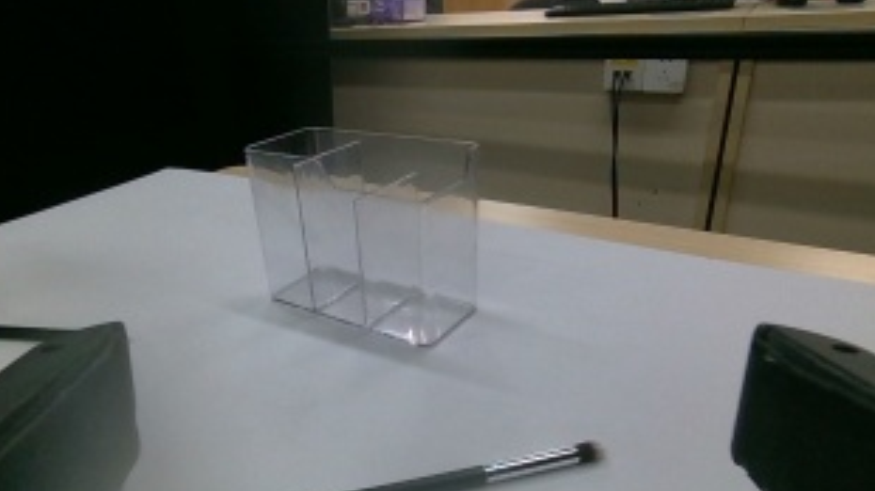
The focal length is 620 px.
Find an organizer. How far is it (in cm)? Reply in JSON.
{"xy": [362, 196], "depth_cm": 31.7}
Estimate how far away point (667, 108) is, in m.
1.35
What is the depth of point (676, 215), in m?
1.44
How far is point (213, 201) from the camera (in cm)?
60.3
